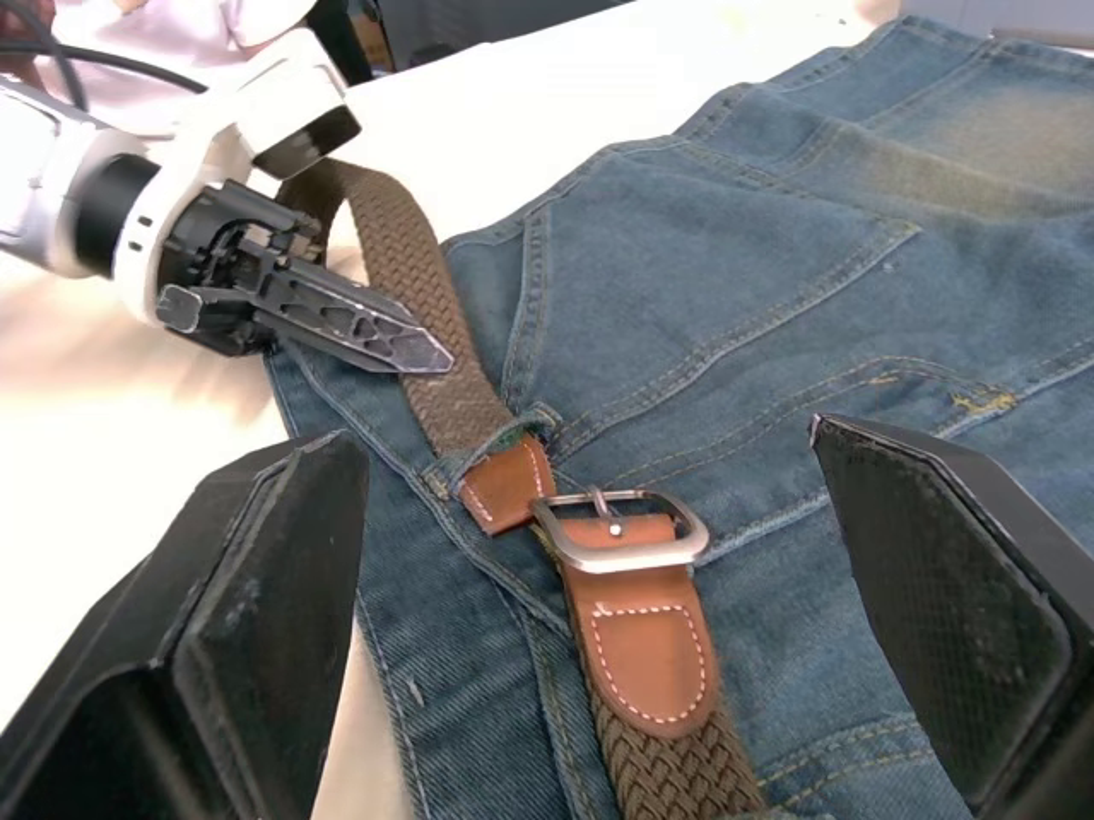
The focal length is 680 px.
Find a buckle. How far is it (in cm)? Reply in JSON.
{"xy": [681, 550], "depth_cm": 16.4}
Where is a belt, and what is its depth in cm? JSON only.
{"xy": [670, 743], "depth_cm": 13.7}
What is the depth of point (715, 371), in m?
0.247
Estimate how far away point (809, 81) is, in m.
0.445
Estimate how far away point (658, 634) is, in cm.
15.2
